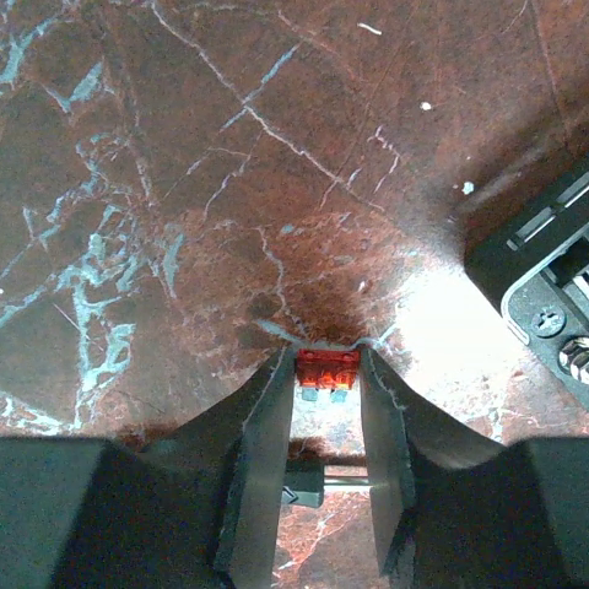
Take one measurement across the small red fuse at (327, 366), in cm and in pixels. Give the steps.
True size ≈ 1.2 cm
Edge pixels: (327, 389), (328, 350)
Size in pixels = √((328 − 327)² + (389 − 350)²) = 39 px
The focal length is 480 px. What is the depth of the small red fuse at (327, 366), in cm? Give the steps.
Depth = focal length × true size ÷ size in pixels = 480 × 1.2 ÷ 39 = 14.8 cm
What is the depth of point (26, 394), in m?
0.155
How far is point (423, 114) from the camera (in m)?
0.126
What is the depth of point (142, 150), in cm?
12.9
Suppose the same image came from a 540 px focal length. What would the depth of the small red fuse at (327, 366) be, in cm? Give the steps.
Depth = focal length × true size ÷ size in pixels = 540 × 1.2 ÷ 39 = 16.6 cm
